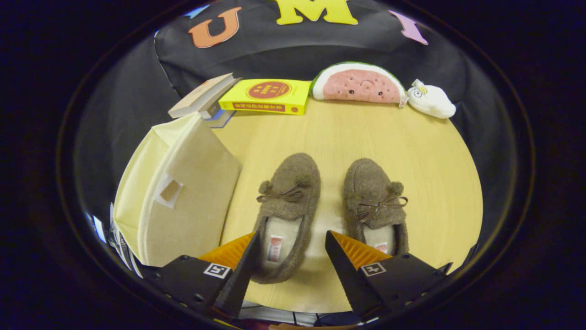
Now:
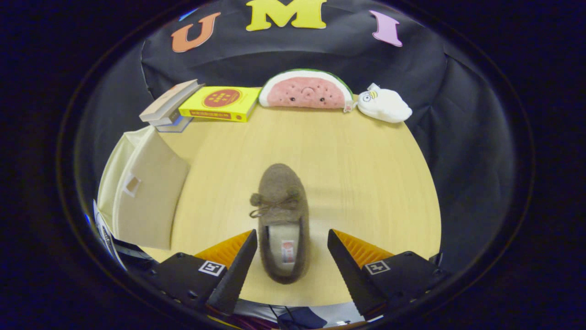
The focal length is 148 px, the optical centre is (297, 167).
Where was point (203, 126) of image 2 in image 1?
[249, 120]
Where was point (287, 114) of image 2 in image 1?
[344, 108]
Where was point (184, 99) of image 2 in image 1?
[223, 91]
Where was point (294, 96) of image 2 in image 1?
[353, 89]
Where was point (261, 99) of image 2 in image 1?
[315, 91]
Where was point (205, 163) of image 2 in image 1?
[263, 161]
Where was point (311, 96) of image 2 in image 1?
[370, 89]
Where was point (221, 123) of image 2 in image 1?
[273, 117]
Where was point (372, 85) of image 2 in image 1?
[416, 81]
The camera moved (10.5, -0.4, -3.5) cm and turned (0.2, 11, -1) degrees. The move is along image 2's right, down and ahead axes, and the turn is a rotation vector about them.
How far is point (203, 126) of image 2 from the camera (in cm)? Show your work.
Same point in image 1: (249, 120)
Lens distortion: too large to triangulate
Estimated depth ≈ 40.8 cm
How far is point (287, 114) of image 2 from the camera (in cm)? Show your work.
Same point in image 1: (344, 108)
Lens distortion: too large to triangulate
Estimated depth ≈ 45.2 cm
